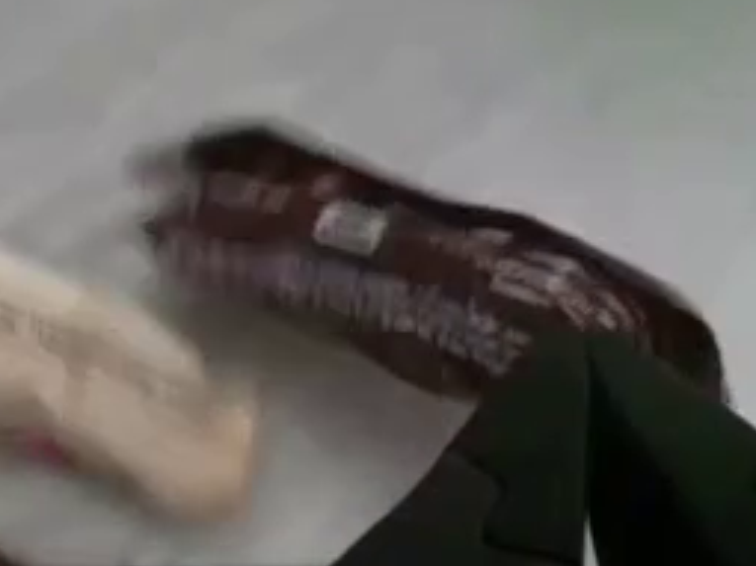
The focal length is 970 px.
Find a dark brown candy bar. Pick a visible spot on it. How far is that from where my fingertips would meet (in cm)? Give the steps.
Where the fingertips would meet: at (588, 370), depth ≈ 10.9 cm
Dark brown candy bar: at (440, 277), depth ≈ 14.0 cm
Forward = object depth − fingertip depth = 14.0 − 10.9 = 3.1 cm
Right of the fingertips ≈ -1.8 cm
Down from the fingertips ≈ -0.8 cm
Distance = √(forward² + right² + down²) = √(3.1² + (-1.8)² + (-0.8)²) = 3.7 cm
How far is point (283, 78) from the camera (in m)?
0.198
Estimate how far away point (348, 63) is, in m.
0.203
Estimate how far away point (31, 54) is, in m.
0.192
